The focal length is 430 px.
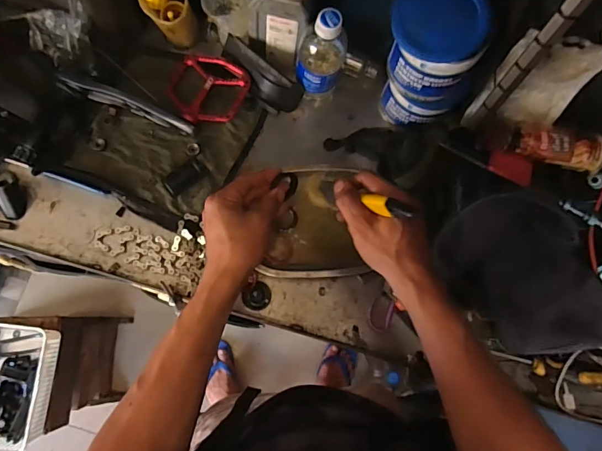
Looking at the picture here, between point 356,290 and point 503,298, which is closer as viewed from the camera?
point 503,298

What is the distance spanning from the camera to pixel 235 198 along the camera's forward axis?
459mm

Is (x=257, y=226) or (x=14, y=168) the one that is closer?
(x=257, y=226)

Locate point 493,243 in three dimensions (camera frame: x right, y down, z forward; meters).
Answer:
(0.226, 0.020, 0.518)

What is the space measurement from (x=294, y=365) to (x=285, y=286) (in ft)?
3.005

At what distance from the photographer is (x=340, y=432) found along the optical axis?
18.17 inches

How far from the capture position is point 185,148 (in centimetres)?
60.5

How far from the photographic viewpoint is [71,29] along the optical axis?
1.905ft

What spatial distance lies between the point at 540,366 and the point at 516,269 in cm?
14.8

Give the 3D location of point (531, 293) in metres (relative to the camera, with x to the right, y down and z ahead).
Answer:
(0.260, 0.076, 0.502)

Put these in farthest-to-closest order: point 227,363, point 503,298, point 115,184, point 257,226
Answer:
point 227,363 → point 115,184 → point 503,298 → point 257,226

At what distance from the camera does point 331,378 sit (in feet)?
4.298

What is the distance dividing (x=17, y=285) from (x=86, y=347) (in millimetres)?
473

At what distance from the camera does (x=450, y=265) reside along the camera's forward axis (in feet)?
1.768

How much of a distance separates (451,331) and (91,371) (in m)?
1.096

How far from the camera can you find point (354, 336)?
0.573 meters

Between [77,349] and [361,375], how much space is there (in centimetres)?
82.4

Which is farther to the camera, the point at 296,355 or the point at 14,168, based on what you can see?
the point at 296,355

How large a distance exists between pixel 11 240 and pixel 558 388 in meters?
0.747

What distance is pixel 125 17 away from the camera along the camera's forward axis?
598mm

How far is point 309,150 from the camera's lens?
657mm

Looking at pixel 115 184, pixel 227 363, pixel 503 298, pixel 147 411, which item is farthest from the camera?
pixel 227 363

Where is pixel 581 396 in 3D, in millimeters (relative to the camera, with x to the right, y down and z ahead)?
(371, 225, 597)
